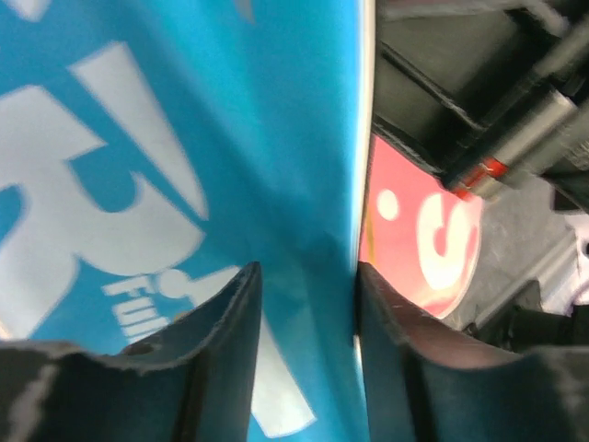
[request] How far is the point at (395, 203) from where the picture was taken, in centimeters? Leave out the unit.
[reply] 26.9
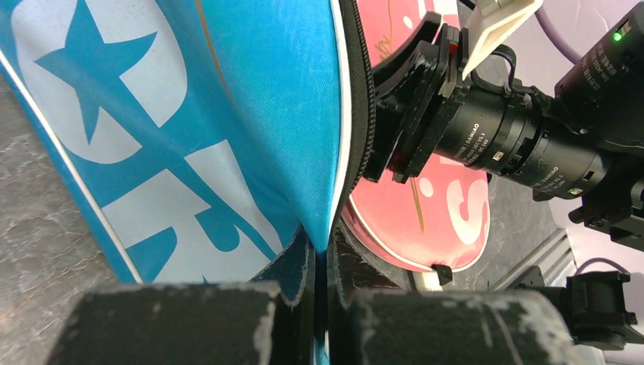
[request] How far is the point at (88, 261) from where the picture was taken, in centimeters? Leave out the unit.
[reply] 19.6
